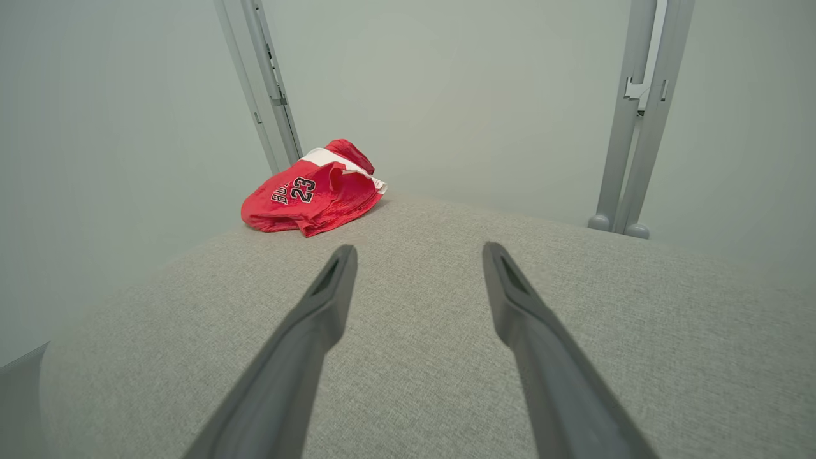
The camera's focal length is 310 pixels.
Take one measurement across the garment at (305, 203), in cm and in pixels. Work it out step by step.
Actual size: about 22.4 cm
Edges: (264, 231), (369, 161)
Size in pixels = sqrt((369 - 264)^2 + (231 - 161)^2) = 126 px
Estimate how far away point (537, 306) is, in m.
0.08
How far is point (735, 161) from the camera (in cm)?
47.9
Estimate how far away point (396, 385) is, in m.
0.22
